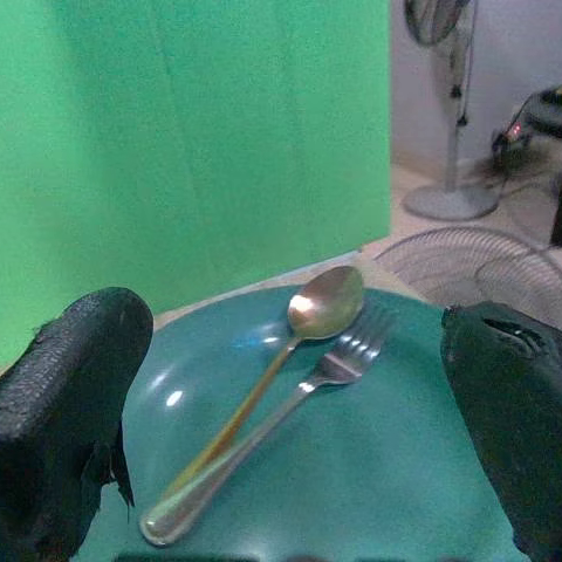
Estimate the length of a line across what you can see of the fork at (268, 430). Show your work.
Actual size ≈ 18.2 cm
Edge pixels: (148, 541), (392, 317)
Size in the image = √((392 - 148)² + (541 - 317)²) = 331 px
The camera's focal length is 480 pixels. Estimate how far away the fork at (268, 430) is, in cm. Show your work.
Distance = focal length × actual size / size in the image = 480 × 18.2 / 331 = 26.4 cm
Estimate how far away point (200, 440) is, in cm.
26.2
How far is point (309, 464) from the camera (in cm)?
24.2
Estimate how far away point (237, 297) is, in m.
0.33
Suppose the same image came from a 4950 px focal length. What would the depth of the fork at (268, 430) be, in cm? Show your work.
Distance = focal length × actual size / size in the image = 4950 × 18.2 / 331 = 272.2 cm
